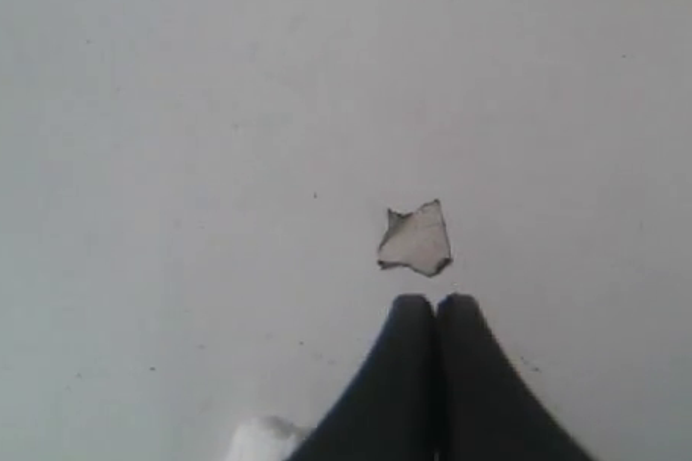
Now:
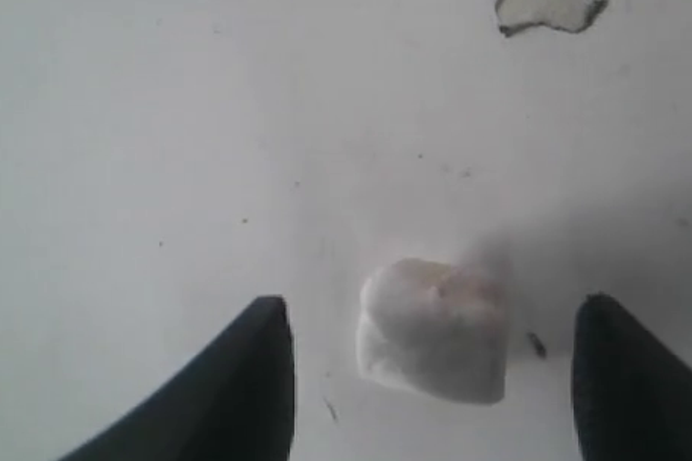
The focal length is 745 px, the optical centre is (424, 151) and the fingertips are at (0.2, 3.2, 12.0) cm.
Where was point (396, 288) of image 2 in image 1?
[266, 430]
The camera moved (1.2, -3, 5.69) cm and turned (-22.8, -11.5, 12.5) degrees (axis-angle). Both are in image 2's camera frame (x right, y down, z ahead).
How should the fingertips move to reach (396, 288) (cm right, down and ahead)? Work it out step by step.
Same point in image 1: (266, 430)
Lens distortion: small
With the camera's turn undone = (266, 430) rotated by (22.8, 11.5, -12.5) degrees = (451, 130)
Parallax in y = 130 - 288 = -158 px
Pixels from centre = 130 - 151 = -21 px
Depth = (focal length × move down - pixels from centre × move ahead) / parallax = (745 × (-3) - (-21) × 5.69) / (-158) = (-2235 - (-119.49)) / (-158) = -2115.51 / (-158) = 13.4 cm
Right of the camera = (x - centre x) × depth / focal length = (396 - 424) × 13.4 / 745 = -0.5 cm
Down from the camera = (y - centre y) × depth / focal length = (288 - 151) × 13.4 / 745 = 2.5 cm
Offset = (right, down, depth) - fingertips = (-0.5, 2.5, 13.4) - (0.2, 3.2, 12.0) = (-0.7, -0.7, 1.4) cm
Between the fingers? no
